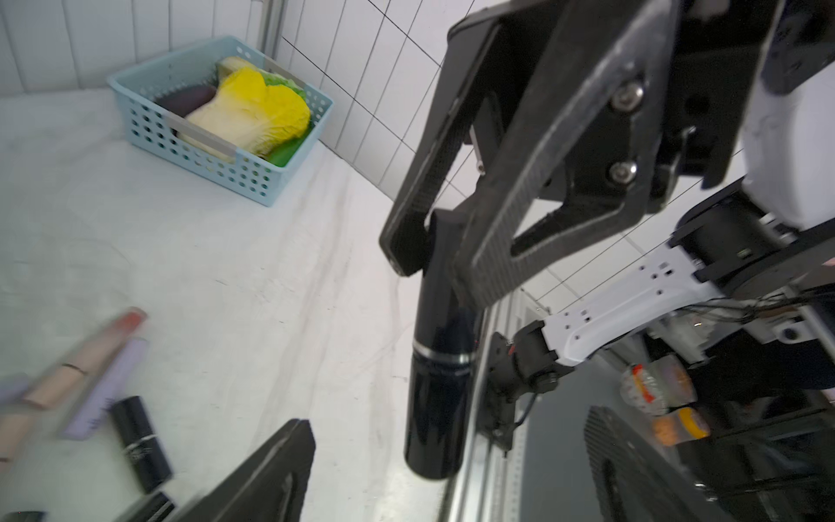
Prompt: Move the end effector until it points at the matte black square-capped lipstick at (143, 450) — how far in each direction, sideways and vertical in centimeters? Count left and down as positive.
Response: (23.6, 14.8)

Prompt: How far is the matte black square-capped lipstick at (143, 450) in front of your fingers, counting only the direction they point in centimeters?
Response: 8.7

Prompt: how far till the fingertips are even with the pale lilac plastic tube at (105, 394)
(Unit: centimeters)
Response: 11.3

Prompt: Do you need to move left to be aligned with the pale lilac plastic tube at (105, 394)?
Response: yep

